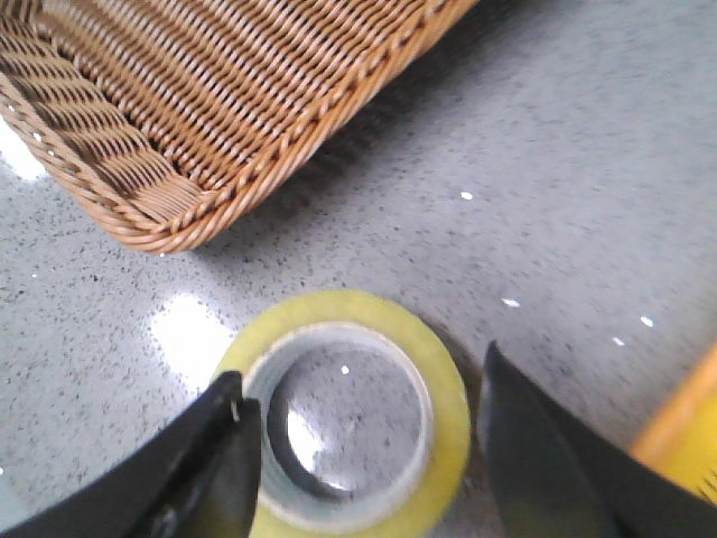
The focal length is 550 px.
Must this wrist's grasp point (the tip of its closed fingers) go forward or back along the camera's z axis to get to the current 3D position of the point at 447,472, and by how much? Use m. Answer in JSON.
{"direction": "forward", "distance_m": 0.100}

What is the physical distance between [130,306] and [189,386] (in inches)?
2.13

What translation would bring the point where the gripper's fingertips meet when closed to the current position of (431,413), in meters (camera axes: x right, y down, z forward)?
(0.028, 0.031, 0.106)

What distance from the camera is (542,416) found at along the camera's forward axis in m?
0.088

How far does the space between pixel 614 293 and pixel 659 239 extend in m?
0.036

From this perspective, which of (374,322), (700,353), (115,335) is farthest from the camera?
(115,335)

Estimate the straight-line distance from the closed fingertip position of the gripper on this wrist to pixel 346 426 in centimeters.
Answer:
16.1

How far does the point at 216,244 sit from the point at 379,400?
0.119 m

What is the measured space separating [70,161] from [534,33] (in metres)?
0.250

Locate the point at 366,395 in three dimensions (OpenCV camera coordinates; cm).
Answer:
(0.6, 6.8, 27.2)

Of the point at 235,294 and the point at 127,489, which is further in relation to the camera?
the point at 235,294

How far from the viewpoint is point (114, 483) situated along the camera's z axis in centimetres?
7.4

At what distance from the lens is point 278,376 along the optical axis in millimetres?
269

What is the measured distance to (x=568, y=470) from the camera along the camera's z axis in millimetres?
74

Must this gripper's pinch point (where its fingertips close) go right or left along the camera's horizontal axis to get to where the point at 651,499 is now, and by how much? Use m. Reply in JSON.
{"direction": "right", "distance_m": 0.032}

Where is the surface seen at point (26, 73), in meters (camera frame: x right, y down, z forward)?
(-0.162, -0.090, 0.274)

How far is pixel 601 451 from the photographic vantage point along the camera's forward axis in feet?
0.259

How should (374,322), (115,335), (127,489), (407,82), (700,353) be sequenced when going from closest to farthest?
(127,489)
(374,322)
(700,353)
(115,335)
(407,82)

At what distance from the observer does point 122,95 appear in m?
0.307

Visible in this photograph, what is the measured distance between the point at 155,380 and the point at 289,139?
14.3cm

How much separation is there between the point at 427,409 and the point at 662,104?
20.8 centimetres

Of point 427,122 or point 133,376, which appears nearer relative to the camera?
point 133,376

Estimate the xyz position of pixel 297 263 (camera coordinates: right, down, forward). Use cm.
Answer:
(-3.0, 0.4, 29.2)

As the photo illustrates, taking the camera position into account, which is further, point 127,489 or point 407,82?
point 407,82

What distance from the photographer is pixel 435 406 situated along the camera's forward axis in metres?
0.223

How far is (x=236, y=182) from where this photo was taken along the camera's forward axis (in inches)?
9.15

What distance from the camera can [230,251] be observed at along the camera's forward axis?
296 mm
